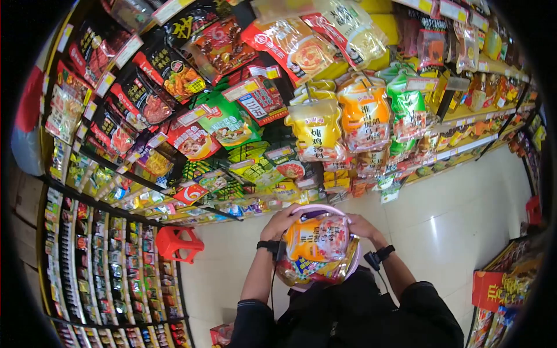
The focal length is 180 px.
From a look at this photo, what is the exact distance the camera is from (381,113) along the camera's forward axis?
0.407m

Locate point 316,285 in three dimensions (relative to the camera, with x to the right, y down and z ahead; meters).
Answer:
(0.114, 0.328, 0.488)

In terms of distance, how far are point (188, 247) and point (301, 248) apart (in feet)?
5.160

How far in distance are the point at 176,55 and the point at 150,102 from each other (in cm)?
17.5

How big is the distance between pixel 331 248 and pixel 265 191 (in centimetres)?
68.4

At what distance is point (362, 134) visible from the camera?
445 mm

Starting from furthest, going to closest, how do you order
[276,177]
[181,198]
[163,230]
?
[163,230]
[181,198]
[276,177]

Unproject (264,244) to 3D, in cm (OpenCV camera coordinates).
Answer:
(-4.8, 18.9, 51.0)

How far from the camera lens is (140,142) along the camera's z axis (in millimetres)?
681

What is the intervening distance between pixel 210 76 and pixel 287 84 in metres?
0.220

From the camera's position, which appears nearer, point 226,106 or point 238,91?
point 238,91

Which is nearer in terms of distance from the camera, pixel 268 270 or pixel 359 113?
pixel 359 113

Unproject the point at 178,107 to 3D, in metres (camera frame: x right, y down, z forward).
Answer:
(-0.319, -0.230, 0.463)

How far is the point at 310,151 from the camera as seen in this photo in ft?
1.573

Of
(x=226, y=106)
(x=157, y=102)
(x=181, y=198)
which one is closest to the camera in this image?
(x=157, y=102)

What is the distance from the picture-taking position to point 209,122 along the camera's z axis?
578 millimetres

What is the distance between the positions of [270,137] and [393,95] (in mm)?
552

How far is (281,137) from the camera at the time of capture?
2.522 ft

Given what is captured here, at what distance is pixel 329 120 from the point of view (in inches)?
16.14

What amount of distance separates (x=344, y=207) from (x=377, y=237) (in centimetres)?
101.1

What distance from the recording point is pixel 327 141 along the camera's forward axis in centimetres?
44.5

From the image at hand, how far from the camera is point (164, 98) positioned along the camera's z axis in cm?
41.2
